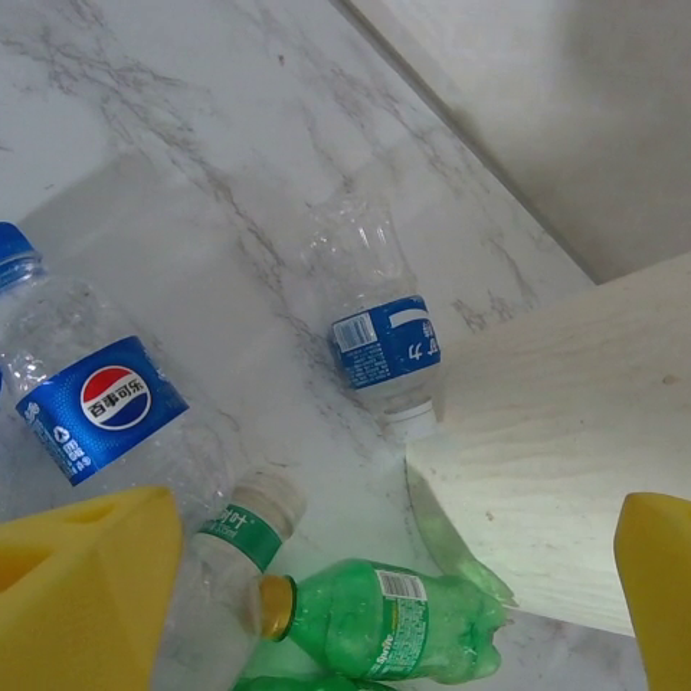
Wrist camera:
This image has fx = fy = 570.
Suppose two grippers wait at opposite side edges of the image. Which one, left or right, has the longer reach to the Pepsi bottle at pixel (85, 390)?
Right
Suppose the robot picks up the Pepsi bottle at pixel (85, 390), then the green Sprite bottle at pixel (382, 624). Which way does its hand move between the picks, left or right?
Right
